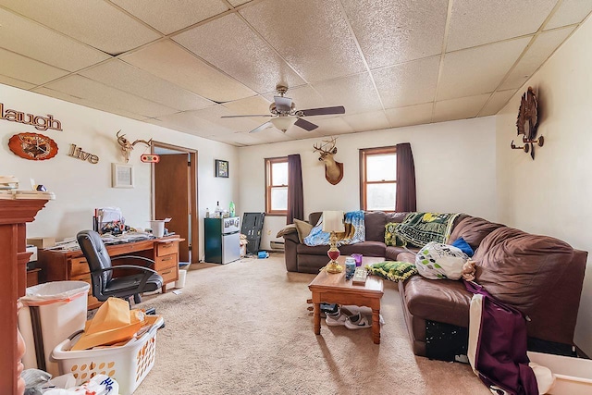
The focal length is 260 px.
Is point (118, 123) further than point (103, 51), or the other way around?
point (118, 123)

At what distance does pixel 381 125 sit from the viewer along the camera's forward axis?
4.64 meters

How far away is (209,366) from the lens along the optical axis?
76.0 inches

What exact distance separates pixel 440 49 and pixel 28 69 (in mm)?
3744

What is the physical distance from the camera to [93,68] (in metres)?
2.45

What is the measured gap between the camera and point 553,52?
2307mm

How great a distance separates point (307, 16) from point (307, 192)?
3983mm

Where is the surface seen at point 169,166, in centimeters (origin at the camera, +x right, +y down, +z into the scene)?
(-248, -60, 508)

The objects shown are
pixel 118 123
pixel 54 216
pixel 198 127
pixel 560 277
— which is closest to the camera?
pixel 560 277

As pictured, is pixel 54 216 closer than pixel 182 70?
No

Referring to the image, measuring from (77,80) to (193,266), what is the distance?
331 cm

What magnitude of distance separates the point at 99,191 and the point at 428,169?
5.14 metres

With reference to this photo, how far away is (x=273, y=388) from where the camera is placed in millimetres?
1684

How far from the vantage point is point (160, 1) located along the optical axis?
162 cm

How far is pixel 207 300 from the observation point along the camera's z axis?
319 cm

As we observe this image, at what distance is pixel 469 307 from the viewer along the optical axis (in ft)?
6.04

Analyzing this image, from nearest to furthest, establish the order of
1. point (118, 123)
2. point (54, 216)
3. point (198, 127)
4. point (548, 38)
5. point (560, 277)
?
point (560, 277) < point (548, 38) < point (54, 216) < point (118, 123) < point (198, 127)

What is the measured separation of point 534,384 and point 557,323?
0.46m

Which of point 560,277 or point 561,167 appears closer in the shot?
point 560,277

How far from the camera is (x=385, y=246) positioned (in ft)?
13.3

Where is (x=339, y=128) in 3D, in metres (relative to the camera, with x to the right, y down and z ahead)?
(0.79, -1.27, 4.76)

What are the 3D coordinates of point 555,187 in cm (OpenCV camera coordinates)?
(236, -9, 236)

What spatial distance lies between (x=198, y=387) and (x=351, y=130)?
4476mm
